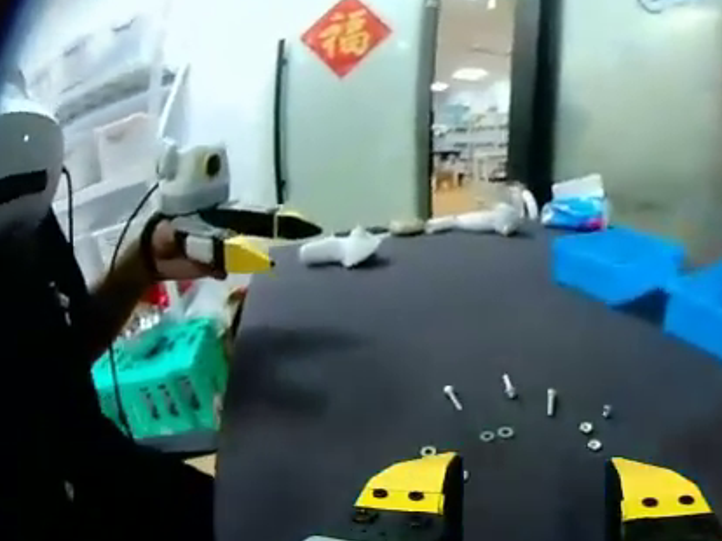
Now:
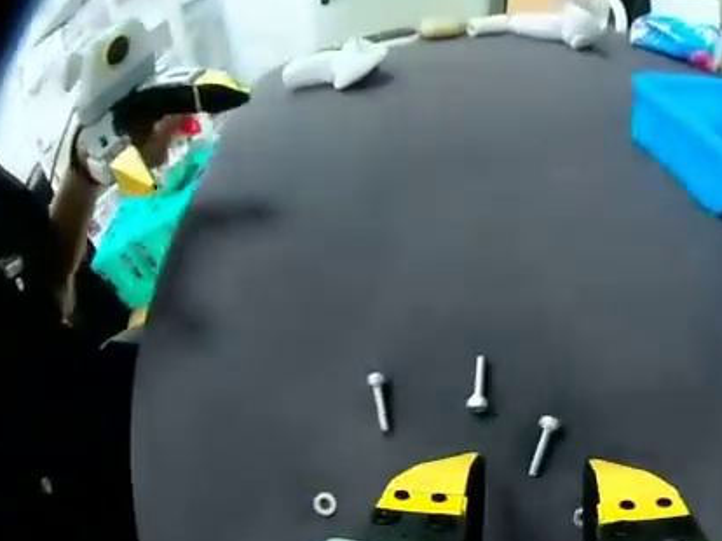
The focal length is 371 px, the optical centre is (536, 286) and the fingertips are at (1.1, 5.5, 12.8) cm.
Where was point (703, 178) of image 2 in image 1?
[606, 288]
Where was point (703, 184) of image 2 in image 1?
[607, 291]
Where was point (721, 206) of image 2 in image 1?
[621, 300]
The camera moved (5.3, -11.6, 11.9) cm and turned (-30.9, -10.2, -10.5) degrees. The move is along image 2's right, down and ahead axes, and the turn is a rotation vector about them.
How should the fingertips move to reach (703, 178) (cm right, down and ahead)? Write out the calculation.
Same point in image 1: (606, 288)
Lens distortion: too large to triangulate
Depth ≈ 23.2 cm
Right of the camera ≈ 11.6 cm
Down from the camera ≈ -7.5 cm
Offset = (right, down, depth) - fingertips = (11.6, -7.5, 23.2) - (1.1, 5.5, 12.8) = (10.5, -13.0, 10.4) cm
Between the fingers? no
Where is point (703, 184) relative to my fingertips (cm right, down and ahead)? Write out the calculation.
Same point in image 1: (607, 291)
Lens distortion: too large to triangulate
Depth ≈ 23.3 cm
Right of the camera ≈ 11.6 cm
Down from the camera ≈ -7.1 cm
Offset = (right, down, depth) - fingertips = (11.6, -7.1, 23.3) - (1.1, 5.5, 12.8) = (10.5, -12.6, 10.5) cm
Between the fingers? no
